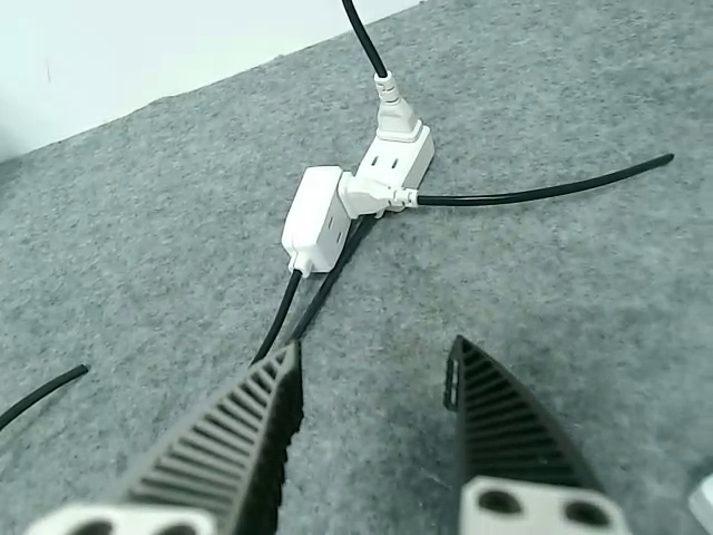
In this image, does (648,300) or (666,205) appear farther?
(666,205)

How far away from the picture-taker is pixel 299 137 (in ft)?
1.122

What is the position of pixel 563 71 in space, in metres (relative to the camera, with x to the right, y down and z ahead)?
(0.128, -0.121, 0.309)

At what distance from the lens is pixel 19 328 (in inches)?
11.63

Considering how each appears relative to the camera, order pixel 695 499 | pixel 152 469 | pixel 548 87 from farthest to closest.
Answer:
pixel 548 87 → pixel 695 499 → pixel 152 469

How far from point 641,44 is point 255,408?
328mm

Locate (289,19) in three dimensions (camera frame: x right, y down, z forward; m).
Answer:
(-0.052, -0.200, 0.404)

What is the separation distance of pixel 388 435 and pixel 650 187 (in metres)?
0.168

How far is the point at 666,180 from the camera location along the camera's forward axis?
238 millimetres

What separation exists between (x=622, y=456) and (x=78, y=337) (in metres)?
0.266

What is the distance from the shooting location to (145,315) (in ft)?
0.898

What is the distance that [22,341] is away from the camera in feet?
0.944

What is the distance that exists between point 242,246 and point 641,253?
20.1 cm

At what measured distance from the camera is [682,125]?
0.841ft

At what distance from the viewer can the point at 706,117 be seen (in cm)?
25.6

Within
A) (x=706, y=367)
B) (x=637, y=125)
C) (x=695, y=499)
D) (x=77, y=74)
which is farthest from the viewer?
(x=77, y=74)

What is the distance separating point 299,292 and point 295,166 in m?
0.104

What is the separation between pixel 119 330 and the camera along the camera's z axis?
10.72 inches

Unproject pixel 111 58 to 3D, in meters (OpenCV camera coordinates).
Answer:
(-0.193, -0.168, 0.401)

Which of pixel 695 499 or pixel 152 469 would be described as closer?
pixel 152 469

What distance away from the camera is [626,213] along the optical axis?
0.232m

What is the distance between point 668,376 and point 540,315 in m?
0.050

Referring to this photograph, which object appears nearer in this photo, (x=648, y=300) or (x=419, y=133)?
(x=648, y=300)
